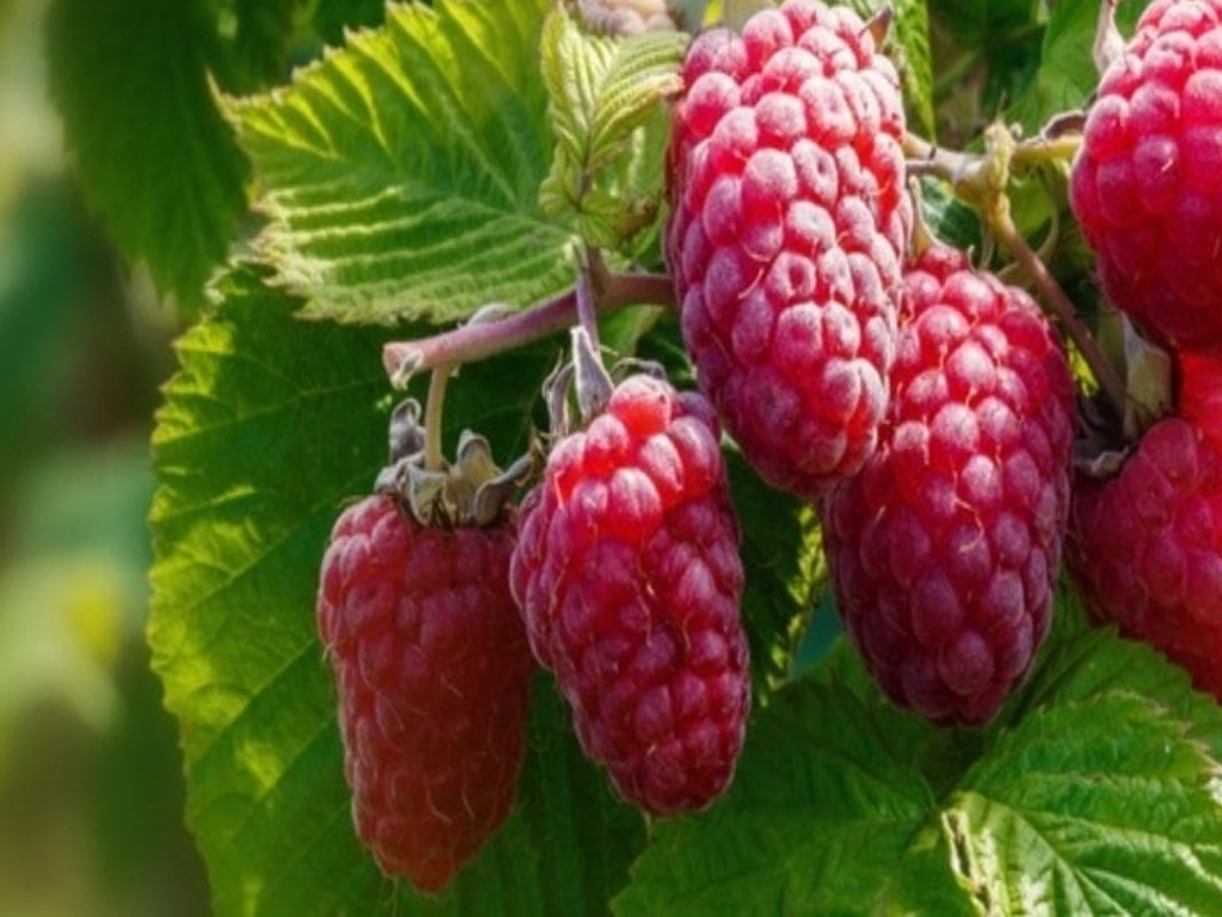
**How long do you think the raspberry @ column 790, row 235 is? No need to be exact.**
3 centimetres.

